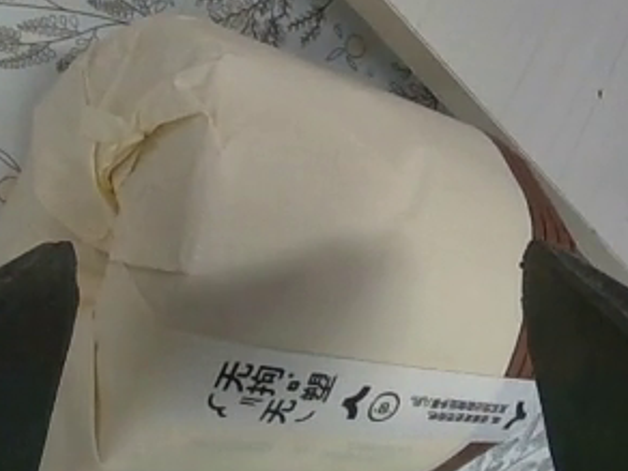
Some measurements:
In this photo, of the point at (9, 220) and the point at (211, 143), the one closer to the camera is the point at (211, 143).
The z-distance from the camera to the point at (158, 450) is 0.17 m.
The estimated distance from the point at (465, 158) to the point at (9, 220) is 0.12 m.
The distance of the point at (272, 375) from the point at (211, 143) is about 0.05 m.
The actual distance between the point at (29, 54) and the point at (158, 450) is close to 0.13 m.
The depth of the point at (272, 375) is 0.17 m.
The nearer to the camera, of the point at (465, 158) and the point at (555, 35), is the point at (465, 158).
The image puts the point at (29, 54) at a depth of 0.24 m.
